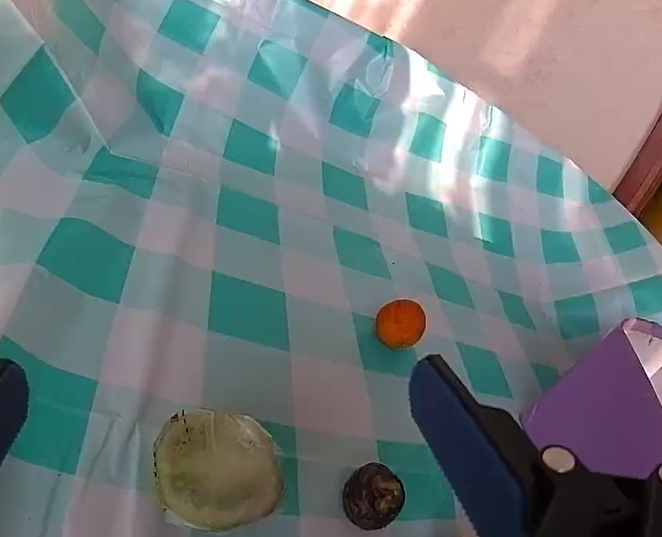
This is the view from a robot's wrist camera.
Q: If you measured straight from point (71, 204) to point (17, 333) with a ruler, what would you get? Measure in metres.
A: 0.127
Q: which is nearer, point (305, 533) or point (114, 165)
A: point (305, 533)
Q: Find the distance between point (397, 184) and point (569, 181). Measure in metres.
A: 0.312
